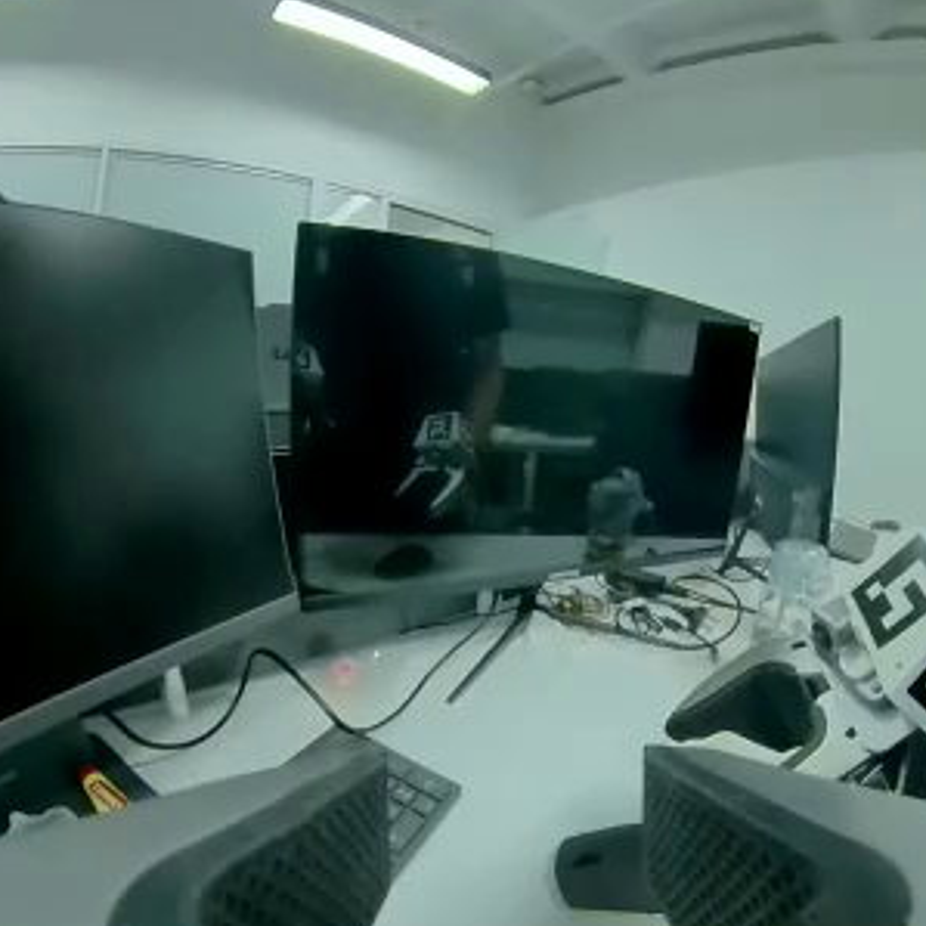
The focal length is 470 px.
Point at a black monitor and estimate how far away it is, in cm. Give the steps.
Location: (500, 419)
Edges: (524, 258), (524, 583)
Apparent size = 583 - 258 = 325 px
Actual size: about 36.3 cm
Distance = focal length * actual size / apparent size = 470 * 36.3 / 325 = 52.5 cm
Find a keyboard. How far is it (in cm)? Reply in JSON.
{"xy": [422, 800], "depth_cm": 33.1}
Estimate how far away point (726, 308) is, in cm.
253.6
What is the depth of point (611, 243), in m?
2.94
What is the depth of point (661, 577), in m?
0.80
